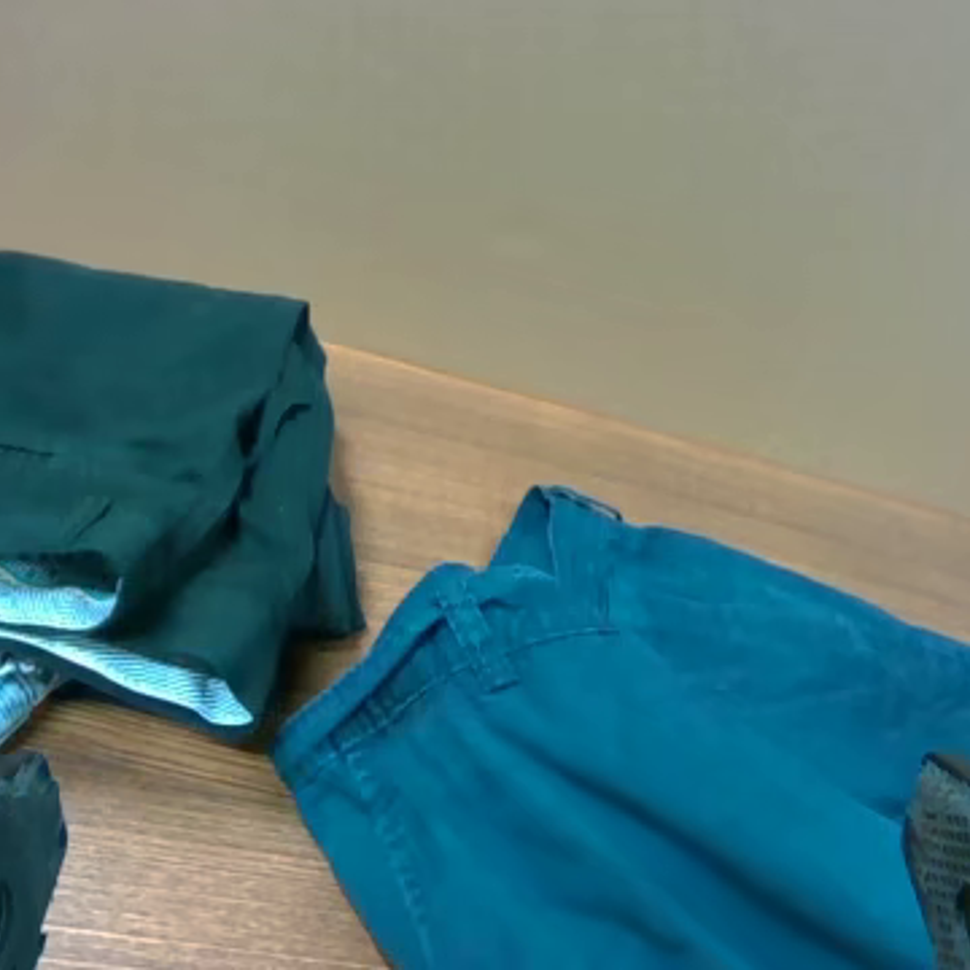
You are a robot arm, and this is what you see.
**which direction should the robot hand go, and how much, to face the dark garment at pixel column 524, row 844 straight on
Answer in a sentence.**
Aligning the claw with the dark garment at pixel column 524, row 844 in the gripper's frame takes 1.2 centimetres right and 16.8 centimetres down.

**Forward gap along the gripper's pointing direction between gripper tips and the dark garment at pixel column 524, row 844? Answer in a sentence.**
The forward offset of the dark garment at pixel column 524, row 844 from the gripper's fingertips along the approach axis is 14.3 centimetres.

